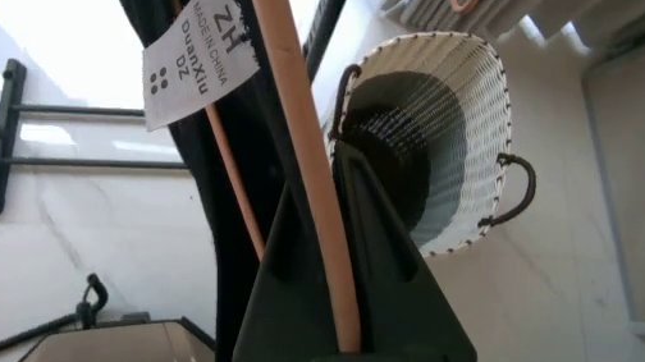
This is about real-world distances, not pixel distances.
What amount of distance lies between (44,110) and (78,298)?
0.629 meters

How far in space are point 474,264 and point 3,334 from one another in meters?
1.566

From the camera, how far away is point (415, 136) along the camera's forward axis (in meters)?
1.422

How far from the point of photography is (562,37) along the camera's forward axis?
1.820 meters

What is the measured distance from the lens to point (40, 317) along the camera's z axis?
3.908ft

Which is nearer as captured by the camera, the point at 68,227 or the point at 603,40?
the point at 68,227

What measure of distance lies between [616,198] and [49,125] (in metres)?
2.134

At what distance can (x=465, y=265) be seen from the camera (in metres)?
1.548

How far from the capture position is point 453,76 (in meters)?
1.200

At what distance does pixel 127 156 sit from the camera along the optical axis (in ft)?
4.390

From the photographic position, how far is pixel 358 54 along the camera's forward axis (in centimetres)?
155.4

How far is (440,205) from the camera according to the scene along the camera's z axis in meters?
1.256

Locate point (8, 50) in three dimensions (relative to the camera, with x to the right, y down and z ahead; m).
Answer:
(-1.063, -0.441, 1.286)

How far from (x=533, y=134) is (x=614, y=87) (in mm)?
389

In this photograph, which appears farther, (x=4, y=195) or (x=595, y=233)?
(x=595, y=233)

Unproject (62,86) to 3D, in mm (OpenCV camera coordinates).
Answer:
(-884, -321, 1314)

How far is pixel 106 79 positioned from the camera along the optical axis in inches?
53.12

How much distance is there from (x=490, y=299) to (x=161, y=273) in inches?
45.65

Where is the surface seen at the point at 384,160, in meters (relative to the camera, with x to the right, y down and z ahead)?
(0.219, -0.074, 1.491)

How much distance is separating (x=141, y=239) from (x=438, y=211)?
0.938 meters
